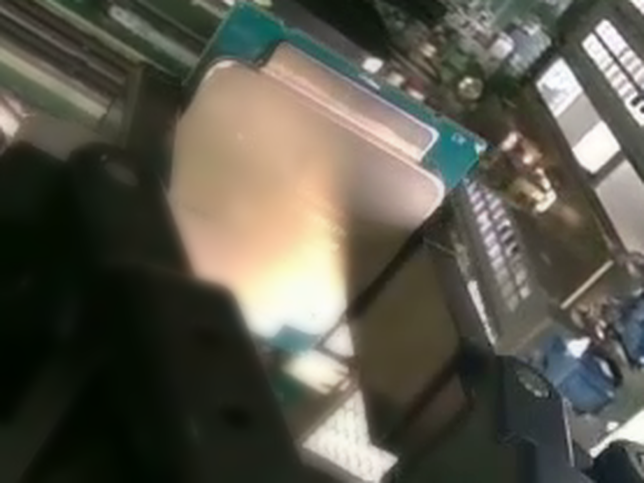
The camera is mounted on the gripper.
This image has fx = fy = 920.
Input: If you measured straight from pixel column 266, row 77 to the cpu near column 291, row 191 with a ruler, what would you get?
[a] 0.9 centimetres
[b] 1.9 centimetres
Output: b
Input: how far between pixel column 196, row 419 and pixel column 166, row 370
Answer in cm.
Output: 0.6 centimetres
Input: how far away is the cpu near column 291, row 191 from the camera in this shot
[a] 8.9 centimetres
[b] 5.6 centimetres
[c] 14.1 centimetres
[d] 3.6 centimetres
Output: c
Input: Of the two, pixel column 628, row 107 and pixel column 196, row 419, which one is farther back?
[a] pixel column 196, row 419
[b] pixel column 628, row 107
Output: b
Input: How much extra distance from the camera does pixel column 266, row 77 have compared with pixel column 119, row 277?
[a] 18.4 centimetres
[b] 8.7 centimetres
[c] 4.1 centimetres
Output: c
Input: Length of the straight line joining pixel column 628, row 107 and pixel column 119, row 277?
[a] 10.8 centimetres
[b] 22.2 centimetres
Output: b
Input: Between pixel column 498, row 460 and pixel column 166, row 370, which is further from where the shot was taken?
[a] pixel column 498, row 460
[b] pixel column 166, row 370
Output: a
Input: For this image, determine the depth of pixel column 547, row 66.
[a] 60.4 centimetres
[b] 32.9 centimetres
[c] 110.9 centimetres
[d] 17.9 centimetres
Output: b
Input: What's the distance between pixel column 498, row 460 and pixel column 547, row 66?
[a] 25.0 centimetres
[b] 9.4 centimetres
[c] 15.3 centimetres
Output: a
